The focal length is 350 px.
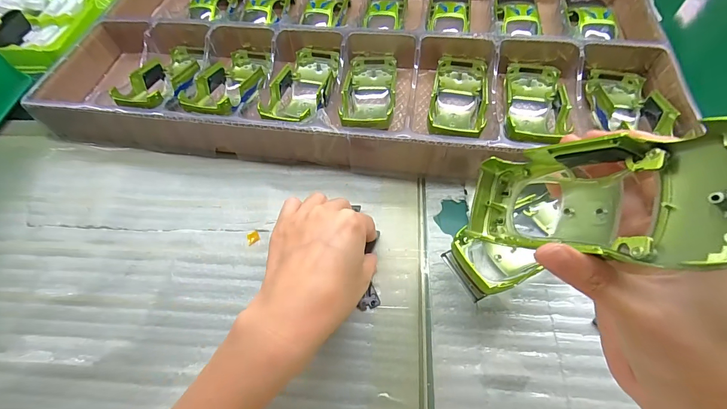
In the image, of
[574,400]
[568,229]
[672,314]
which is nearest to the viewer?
[672,314]

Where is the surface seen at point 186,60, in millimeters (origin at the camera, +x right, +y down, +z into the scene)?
(-227, -185, 442)

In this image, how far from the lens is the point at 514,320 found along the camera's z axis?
0.272 m

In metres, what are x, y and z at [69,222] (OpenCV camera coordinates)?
(-0.289, 0.018, 0.336)

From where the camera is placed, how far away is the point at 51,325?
28.2cm

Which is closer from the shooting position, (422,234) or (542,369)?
(542,369)

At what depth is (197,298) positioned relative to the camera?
28.9 centimetres

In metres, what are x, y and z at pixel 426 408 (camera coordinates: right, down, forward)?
(0.043, 0.142, 0.246)

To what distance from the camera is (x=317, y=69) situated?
1.367ft

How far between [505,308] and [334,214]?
0.158m

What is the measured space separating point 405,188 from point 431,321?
126 millimetres

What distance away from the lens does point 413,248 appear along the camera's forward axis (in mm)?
306

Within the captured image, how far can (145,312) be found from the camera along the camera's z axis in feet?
0.939

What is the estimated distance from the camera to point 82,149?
1.257ft

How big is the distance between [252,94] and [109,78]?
8.72 inches

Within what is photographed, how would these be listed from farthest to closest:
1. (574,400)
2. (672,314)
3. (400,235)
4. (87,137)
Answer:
(87,137) > (400,235) > (574,400) > (672,314)

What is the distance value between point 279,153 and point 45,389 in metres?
0.263

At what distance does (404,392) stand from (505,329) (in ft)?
0.290

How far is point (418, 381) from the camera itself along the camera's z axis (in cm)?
25.5

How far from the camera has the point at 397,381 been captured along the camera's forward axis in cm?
25.5

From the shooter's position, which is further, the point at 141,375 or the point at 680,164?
the point at 141,375

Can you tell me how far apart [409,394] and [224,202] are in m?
0.234

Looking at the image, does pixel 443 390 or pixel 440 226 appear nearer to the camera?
pixel 443 390
